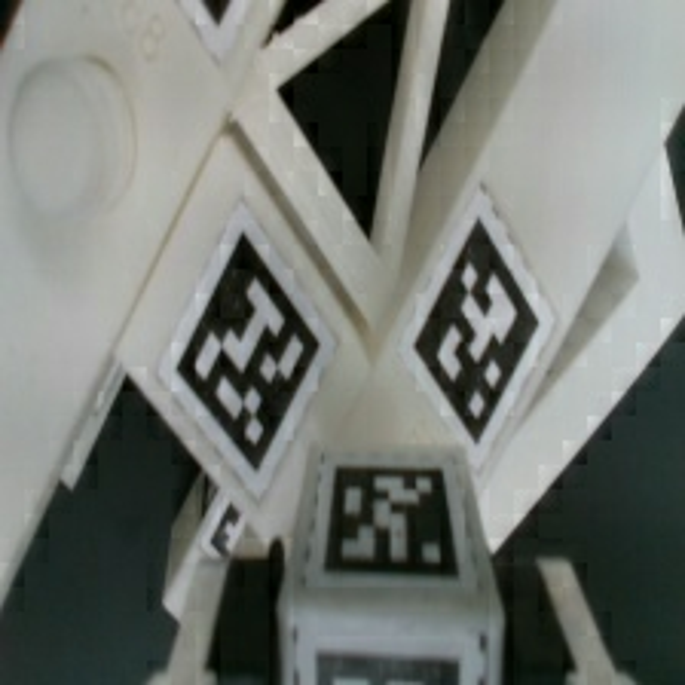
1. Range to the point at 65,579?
The point at 65,579 sits about 19.9 centimetres away.
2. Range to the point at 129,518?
I'd say 20.0 centimetres.
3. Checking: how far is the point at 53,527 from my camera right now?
The camera is 19.5 centimetres from the point at 53,527.
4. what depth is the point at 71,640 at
It's 20.3 centimetres away.
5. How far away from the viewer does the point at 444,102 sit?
19.2 centimetres, roughly.
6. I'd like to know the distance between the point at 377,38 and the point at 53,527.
It comes to 16.9 centimetres.
